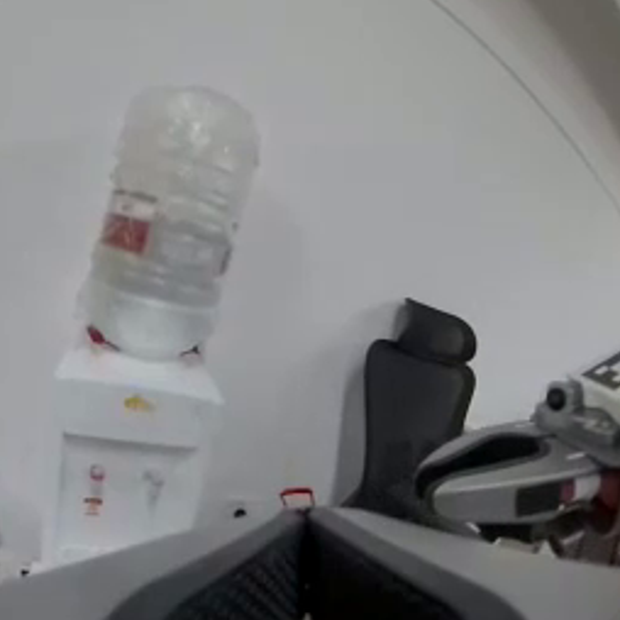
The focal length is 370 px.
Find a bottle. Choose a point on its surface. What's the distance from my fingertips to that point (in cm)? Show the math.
Where the fingertips would meet: pixel (309, 503), depth ~ 11.0 cm
Bottle: pixel (191, 145), depth ~ 56.1 cm
Ahead = object depth - fingertip depth = 56.1 - 11.0 = 45.1 cm
Right of the fingertips ~ -16.1 cm
Down from the fingertips ~ -37.0 cm
Straight-line distance = sqrt(ahead**2 + right**2 + down**2) = sqrt(45.1**2 + (-16.1)**2 + (-37.0)**2) = 60.5 cm
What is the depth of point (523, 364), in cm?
146.2
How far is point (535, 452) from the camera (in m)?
0.209
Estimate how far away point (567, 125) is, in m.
1.356
